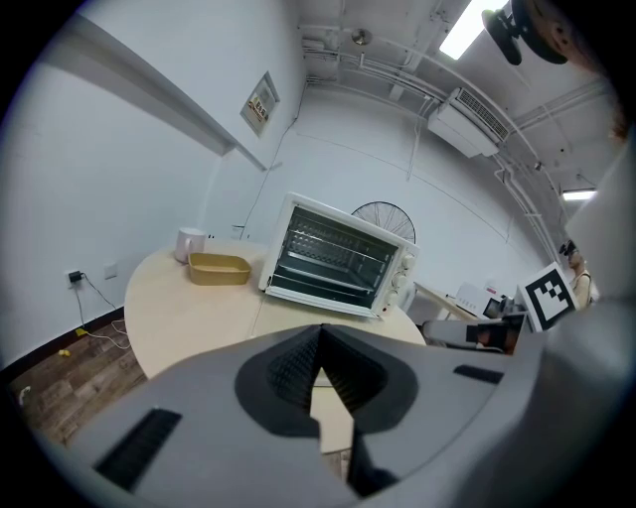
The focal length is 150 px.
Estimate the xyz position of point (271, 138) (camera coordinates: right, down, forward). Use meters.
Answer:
(-0.536, -1.338, 1.443)

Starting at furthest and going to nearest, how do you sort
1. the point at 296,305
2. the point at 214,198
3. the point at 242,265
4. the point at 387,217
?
the point at 387,217 → the point at 214,198 → the point at 242,265 → the point at 296,305

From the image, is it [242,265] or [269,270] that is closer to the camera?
[269,270]

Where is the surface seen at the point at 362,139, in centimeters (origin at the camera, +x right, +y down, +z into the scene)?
(58.2, -150.9, 165.1)

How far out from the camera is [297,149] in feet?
5.527

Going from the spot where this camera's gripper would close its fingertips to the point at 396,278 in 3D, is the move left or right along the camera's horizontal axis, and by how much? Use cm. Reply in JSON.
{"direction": "right", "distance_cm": 22.5}

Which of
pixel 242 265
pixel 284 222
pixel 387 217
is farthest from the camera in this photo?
pixel 387 217

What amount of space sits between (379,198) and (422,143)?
1.176 m

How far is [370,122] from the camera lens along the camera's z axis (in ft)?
5.248

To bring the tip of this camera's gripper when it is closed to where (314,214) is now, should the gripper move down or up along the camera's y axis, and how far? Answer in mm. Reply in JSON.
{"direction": "up", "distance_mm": 147}

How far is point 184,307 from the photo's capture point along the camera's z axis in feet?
0.703

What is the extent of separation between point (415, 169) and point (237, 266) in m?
2.345

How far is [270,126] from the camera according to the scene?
1314 mm

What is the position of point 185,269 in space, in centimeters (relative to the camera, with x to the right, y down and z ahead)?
(-35.5, 4.3, 32.2)

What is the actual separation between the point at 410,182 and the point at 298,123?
67.08 inches

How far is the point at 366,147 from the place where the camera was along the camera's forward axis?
166.5 cm

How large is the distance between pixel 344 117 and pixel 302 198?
2.186m

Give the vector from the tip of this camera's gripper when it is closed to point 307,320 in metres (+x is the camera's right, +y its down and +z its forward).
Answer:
(-0.033, 0.106, 0.222)

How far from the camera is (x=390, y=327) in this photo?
0.417 metres

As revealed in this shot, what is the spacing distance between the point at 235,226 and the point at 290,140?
132.1cm

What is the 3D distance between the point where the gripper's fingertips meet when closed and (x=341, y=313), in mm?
339

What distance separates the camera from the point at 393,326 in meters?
0.431

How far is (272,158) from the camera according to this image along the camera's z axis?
1.656 metres

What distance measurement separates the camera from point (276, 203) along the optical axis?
1.769m

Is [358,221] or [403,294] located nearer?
[358,221]

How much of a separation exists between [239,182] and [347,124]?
158.1 centimetres

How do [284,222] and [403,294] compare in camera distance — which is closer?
[284,222]
